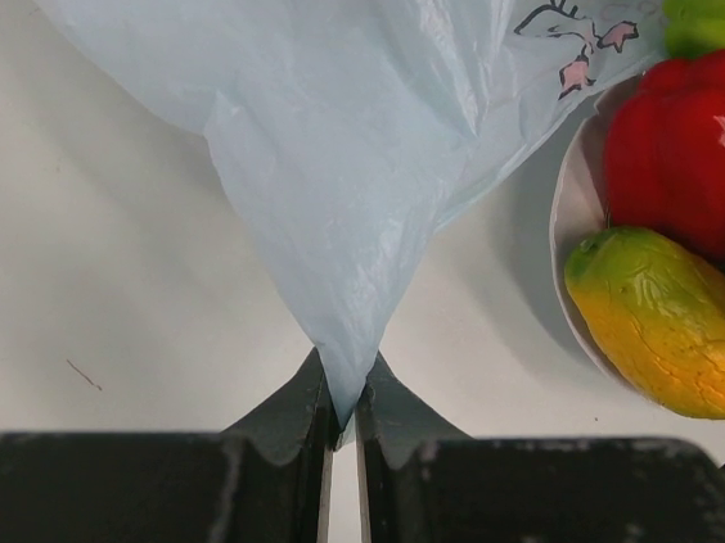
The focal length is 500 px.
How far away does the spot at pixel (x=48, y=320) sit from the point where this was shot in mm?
approx. 275 mm
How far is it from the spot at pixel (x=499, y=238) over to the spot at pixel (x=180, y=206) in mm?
approx. 179 mm
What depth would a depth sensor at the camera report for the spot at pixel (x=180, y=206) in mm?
approx. 274 mm
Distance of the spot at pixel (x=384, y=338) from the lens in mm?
approx. 290 mm
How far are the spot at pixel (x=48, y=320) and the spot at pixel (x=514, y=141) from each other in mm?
approx. 268 mm
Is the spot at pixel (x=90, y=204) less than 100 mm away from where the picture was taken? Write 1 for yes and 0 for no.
0
